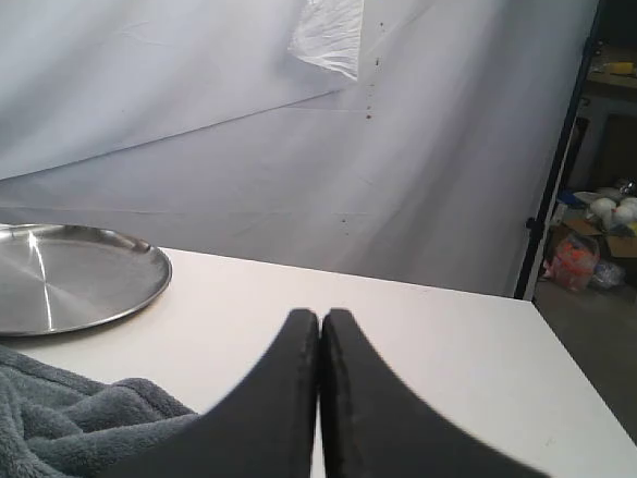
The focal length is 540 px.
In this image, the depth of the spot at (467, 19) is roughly 113.2 cm.
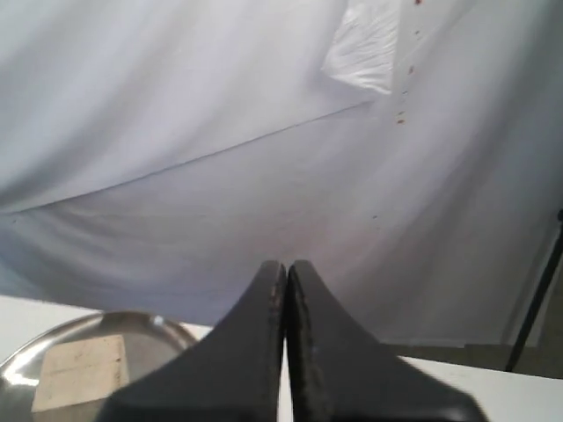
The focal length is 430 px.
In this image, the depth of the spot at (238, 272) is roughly 125.0 cm.
